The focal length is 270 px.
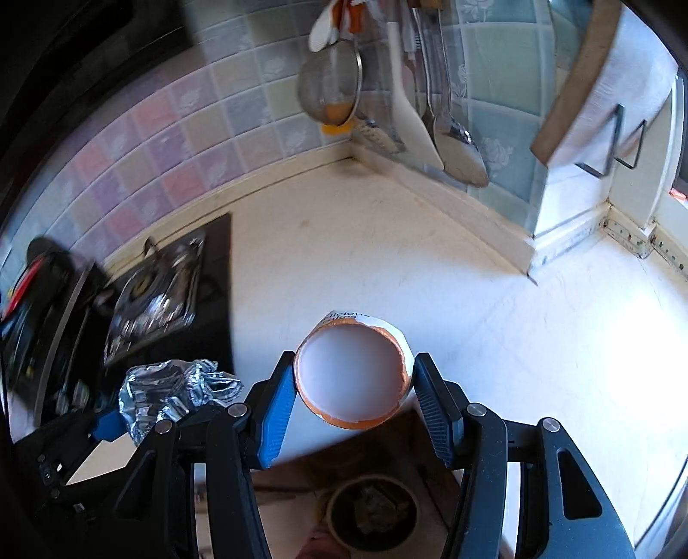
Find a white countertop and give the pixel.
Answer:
(387, 241)

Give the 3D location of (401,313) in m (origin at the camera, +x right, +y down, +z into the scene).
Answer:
(0.041, 0.016, 0.229)

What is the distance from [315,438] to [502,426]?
0.498ft

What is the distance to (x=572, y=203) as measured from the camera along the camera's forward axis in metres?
0.224

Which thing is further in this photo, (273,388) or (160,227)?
(160,227)

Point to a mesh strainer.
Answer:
(329,90)

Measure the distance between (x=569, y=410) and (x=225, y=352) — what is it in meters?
0.301

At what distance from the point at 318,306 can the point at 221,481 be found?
8.13 inches

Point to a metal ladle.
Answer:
(460,151)

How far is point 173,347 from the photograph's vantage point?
243 mm

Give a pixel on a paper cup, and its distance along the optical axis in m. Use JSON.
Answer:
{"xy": [353, 374], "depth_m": 0.108}

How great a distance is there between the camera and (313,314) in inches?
9.68

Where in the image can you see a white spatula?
(409, 116)

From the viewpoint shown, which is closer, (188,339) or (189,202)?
(188,339)

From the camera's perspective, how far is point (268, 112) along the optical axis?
0.495 m

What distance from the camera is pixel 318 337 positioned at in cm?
11.0

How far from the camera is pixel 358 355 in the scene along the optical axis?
0.110m

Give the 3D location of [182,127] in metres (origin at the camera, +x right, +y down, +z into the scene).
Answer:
(-0.398, -0.389, 0.425)

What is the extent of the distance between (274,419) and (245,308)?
20.9cm

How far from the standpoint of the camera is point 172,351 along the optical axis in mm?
240

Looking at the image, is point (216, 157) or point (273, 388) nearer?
point (273, 388)

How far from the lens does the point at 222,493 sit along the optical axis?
0.144 ft

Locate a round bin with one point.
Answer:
[372,512]
